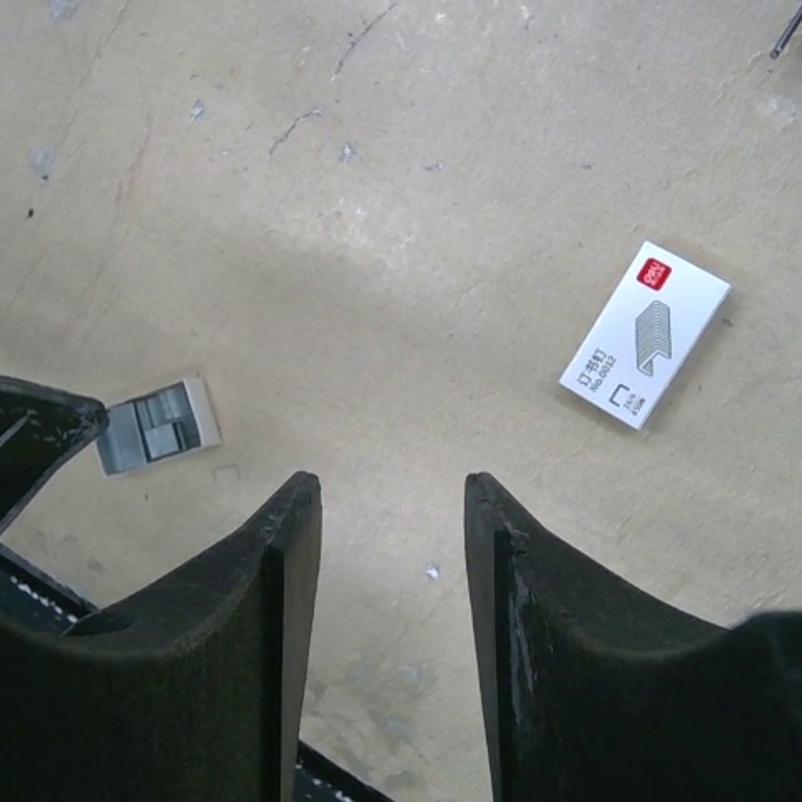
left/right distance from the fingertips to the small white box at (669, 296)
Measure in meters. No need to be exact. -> right 0.09
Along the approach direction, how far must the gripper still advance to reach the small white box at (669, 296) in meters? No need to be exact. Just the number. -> 0.09
